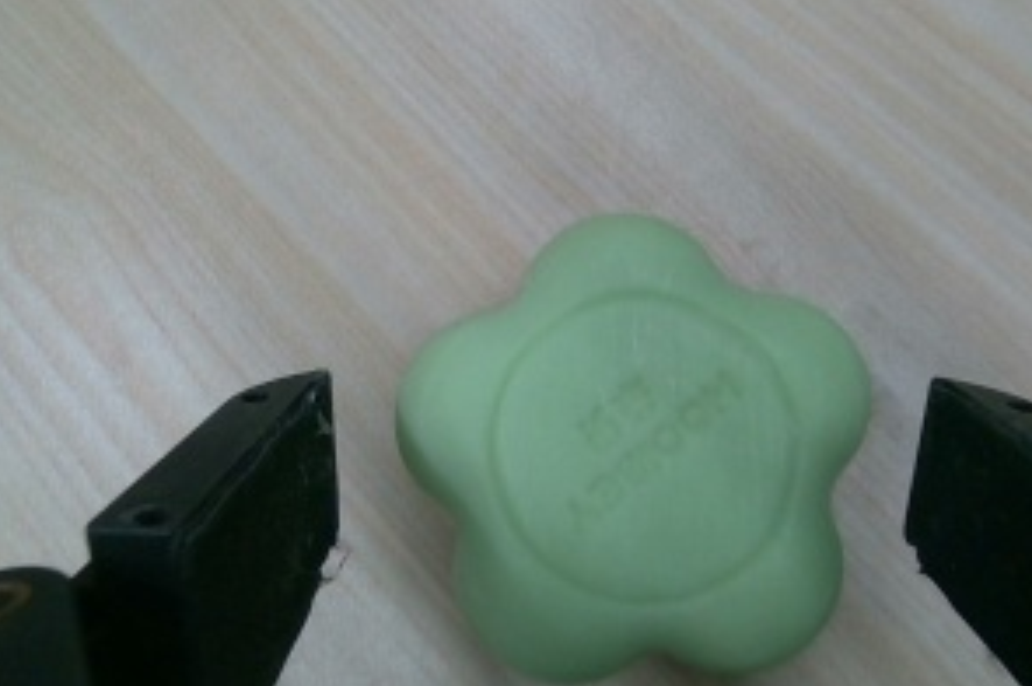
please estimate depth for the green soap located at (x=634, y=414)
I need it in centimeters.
9.7cm.

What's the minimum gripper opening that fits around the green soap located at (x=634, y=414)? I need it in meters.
0.061m.

